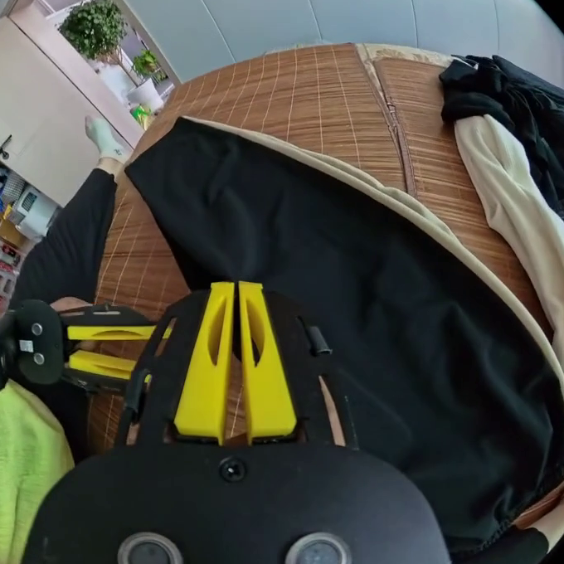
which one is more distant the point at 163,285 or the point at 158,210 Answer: The point at 158,210, I'd say.
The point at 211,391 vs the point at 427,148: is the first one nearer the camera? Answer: Yes.
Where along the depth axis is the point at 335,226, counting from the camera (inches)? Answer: The depth is 12.2 in.
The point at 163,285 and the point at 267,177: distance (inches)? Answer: I get 10.2 in.
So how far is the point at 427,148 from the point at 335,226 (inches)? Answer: Around 10.3 in, point to point.
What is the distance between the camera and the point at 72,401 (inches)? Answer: The point at 72,401 sits about 11.6 in away.
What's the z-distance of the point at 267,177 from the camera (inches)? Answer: I'd say 15.0 in.
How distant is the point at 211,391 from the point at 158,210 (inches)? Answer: It's about 18.8 in.
